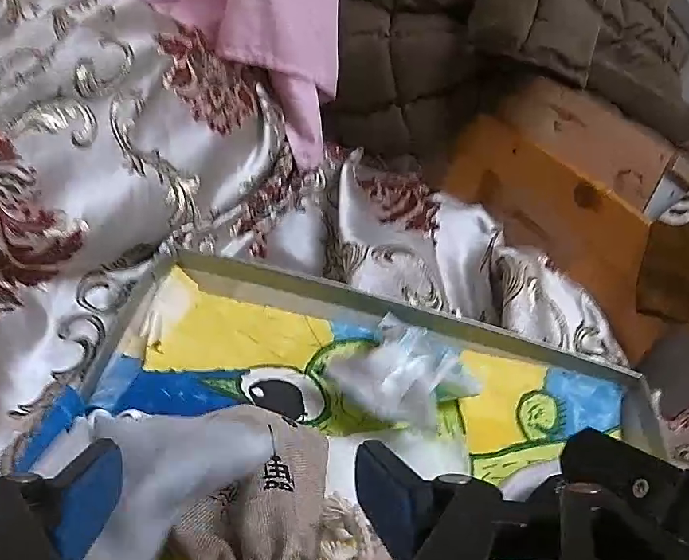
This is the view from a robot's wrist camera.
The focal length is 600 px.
Locate the brown quilted jacket with one point.
Answer:
(495,24)
Give the pixel coordinates of a beige drawstring pouch.
Answer:
(272,518)
Depth estimate for pixel (670,330), please. (Unit: mm) Leave out the unit.
Answer:
501
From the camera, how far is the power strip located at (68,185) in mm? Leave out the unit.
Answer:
not visible
In this picture, how far from the camera is the metal tray located at (392,304) in mm? Leave out the unit.
Answer:
399
